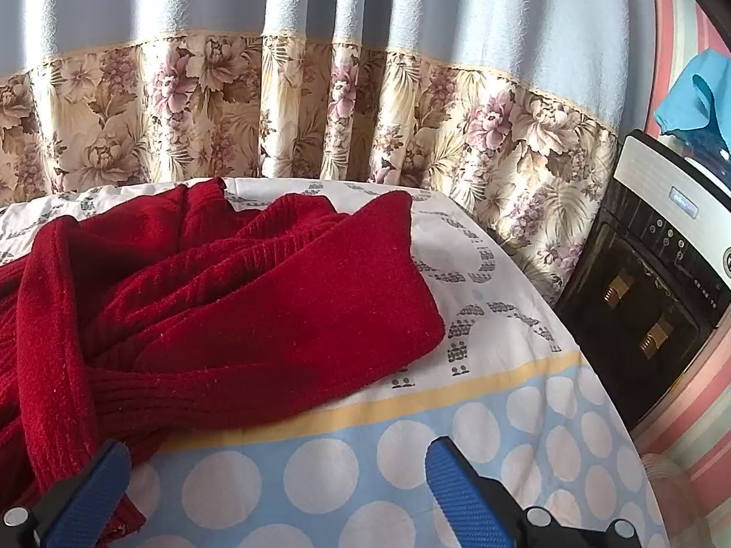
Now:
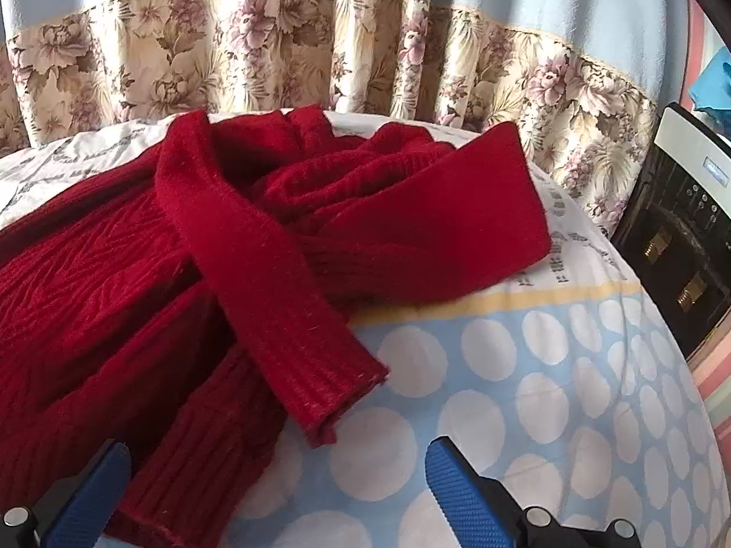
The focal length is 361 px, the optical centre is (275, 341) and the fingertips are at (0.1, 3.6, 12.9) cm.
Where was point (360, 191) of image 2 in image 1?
[203, 298]
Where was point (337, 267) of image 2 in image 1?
[133, 402]
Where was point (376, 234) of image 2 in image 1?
[202, 352]
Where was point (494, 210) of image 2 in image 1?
[362, 304]
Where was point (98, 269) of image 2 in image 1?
out of view
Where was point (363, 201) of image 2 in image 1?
[198, 312]
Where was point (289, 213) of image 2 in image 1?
[118, 333]
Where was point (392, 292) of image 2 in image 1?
[200, 422]
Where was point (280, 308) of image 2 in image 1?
[56, 454]
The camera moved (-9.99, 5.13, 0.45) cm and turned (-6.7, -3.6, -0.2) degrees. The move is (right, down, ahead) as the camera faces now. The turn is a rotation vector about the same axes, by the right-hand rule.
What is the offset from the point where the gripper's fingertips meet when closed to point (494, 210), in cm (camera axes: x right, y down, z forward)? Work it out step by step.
In image 1: (362, 304)
Lens distortion: too large to triangulate
Estimated depth: about 23.8 cm
Right of the camera: about 17.7 cm
Down from the camera: about -10.6 cm
Offset = (right, down, depth) - fingertips = (17.7, -10.6, 23.8) - (0.1, 3.6, 12.9) = (17.6, -14.2, 10.9) cm
Between the fingers? no
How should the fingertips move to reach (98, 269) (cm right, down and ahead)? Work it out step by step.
In image 1: out of view, so can't triangulate
Estimated depth: about 24.0 cm
Right of the camera: about -13.1 cm
Down from the camera: about -5.4 cm
Offset = (right, down, depth) - fingertips = (-13.1, -5.4, 24.0) - (0.1, 3.6, 12.9) = (-13.2, -9.0, 11.1) cm
Between the fingers? no
